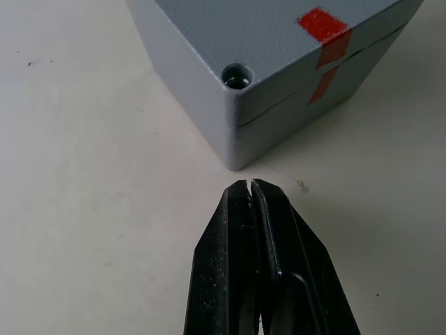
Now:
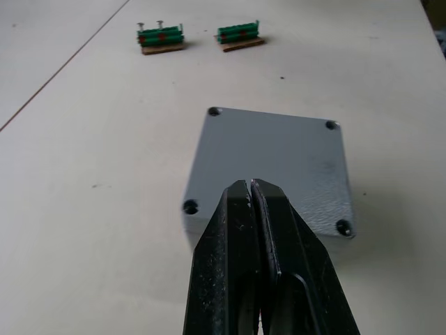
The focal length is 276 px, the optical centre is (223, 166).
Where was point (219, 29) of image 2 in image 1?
out of view
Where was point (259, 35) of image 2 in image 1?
out of view
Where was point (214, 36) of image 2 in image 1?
out of view
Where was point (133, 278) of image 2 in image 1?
[98, 175]
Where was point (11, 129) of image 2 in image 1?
out of view
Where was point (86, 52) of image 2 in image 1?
out of view
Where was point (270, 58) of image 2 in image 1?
out of view
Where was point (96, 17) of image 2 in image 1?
out of view
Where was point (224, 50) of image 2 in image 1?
out of view
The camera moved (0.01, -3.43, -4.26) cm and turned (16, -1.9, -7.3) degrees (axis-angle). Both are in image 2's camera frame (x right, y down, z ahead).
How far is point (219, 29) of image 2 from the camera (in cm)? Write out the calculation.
In image 1: out of view, so can't triangulate
Estimated depth ≈ 28.9 cm
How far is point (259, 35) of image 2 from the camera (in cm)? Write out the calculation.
In image 1: out of view, so can't triangulate
Estimated depth ≈ 31.5 cm
